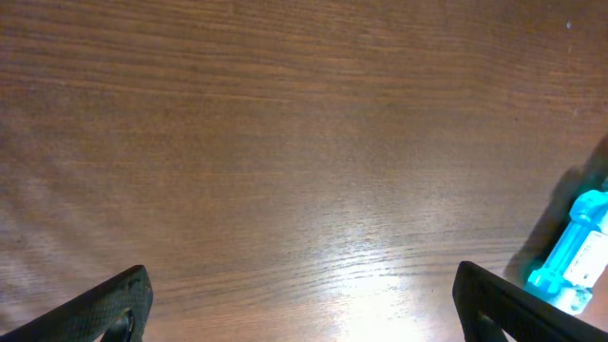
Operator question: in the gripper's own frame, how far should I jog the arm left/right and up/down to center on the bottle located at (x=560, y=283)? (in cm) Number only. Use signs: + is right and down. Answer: +27.2, +17.7
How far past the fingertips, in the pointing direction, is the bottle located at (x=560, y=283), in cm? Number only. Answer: 16.8
